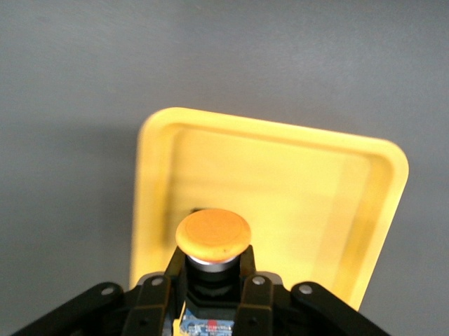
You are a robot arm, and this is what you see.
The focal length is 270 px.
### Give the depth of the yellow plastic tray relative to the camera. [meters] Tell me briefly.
It's 0.308 metres away.

